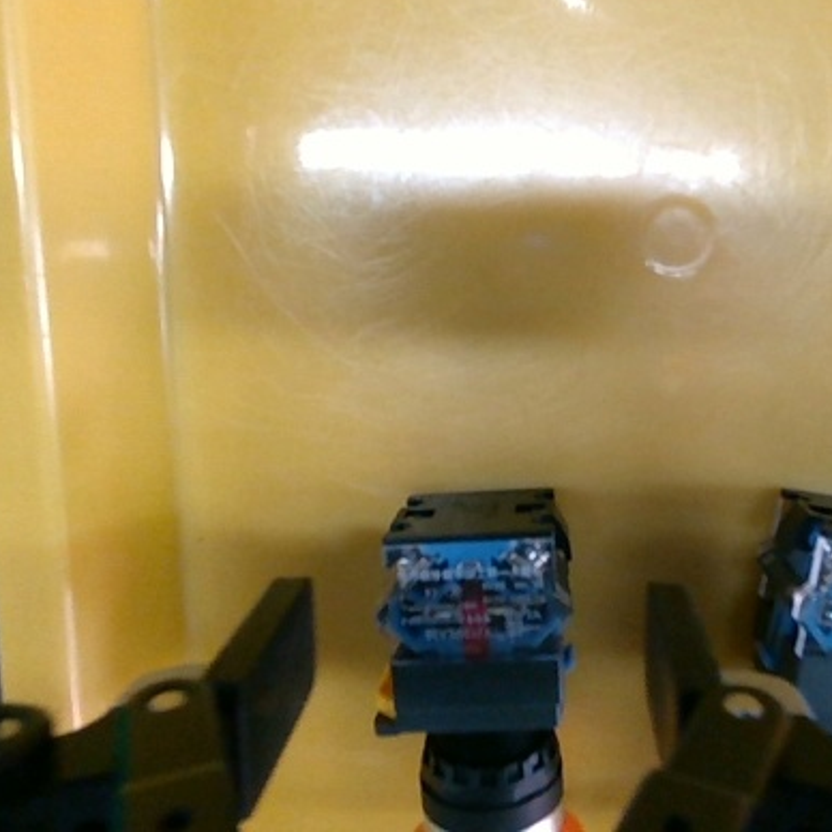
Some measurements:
Q1. how far to strafe and how far to raise or lower to aim at the yellow tray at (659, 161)
In millimeters, please.
A1. 36 to the right, then 91 up

Q2. Tell me how far into the scene the yellow tray sits, measured from the camera. In millimeters, please. Leave out the unit.
A2. 172

